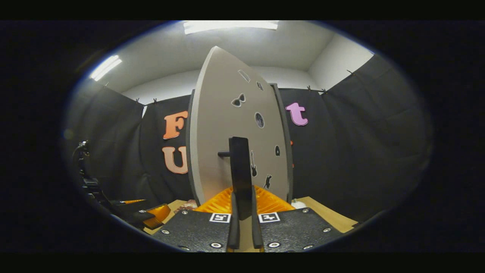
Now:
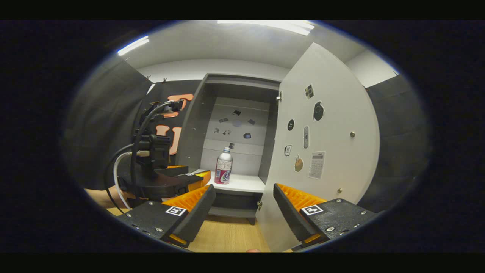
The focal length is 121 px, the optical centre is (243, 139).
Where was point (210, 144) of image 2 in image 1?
hidden
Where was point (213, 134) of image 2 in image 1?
hidden
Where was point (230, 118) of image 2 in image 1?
hidden
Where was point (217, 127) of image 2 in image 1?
hidden
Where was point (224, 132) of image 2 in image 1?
hidden
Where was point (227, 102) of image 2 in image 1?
hidden
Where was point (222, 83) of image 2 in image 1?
hidden
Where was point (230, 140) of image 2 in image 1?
hidden
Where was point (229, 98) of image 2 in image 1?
hidden
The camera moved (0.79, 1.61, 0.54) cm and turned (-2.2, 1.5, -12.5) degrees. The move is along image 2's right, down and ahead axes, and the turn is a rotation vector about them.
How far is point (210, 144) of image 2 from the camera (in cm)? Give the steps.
In image 1: hidden, so can't triangulate
Depth: about 41.2 cm
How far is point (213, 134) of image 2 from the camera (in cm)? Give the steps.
In image 1: hidden, so can't triangulate
Depth: about 41.6 cm
